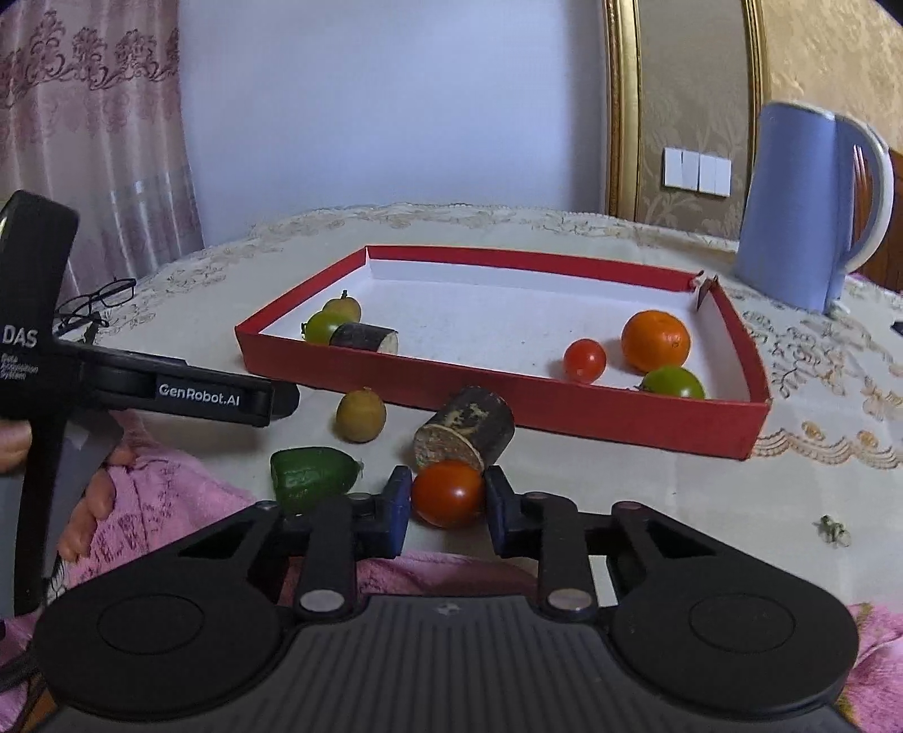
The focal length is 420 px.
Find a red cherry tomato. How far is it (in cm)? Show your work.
Position in the image: (449, 492)
Edges: (447, 460), (447, 529)
Size in pixels = 529 − 460 = 69 px
Physical size ≈ 2.4 cm
Distance = focal length × physical size / size in pixels = 420 × 2.4 / 69 = 14.6 cm
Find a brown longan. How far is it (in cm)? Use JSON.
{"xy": [360, 416], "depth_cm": 19.9}
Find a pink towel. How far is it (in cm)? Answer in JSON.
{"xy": [170, 508], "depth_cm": 15.5}
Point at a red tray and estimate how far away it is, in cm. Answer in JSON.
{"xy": [621, 409], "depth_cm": 18.4}
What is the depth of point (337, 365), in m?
0.23
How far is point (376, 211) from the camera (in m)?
0.75
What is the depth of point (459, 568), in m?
0.13
